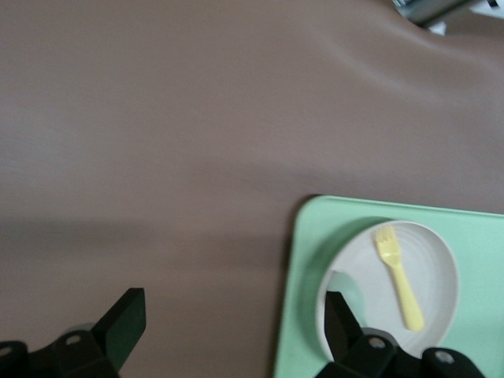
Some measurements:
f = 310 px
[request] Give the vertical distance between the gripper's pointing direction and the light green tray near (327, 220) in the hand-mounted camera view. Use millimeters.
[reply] up 13 millimeters
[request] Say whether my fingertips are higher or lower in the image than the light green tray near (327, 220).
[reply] lower
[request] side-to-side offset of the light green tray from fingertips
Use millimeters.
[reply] right 94 millimeters
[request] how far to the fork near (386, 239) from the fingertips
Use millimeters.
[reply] 262 millimeters
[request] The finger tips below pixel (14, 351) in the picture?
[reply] no
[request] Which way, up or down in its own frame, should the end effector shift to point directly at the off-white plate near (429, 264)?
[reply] down
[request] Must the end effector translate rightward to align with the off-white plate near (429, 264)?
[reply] yes
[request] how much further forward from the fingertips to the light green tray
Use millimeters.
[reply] 188 millimeters
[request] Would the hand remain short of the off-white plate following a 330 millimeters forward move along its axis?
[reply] no
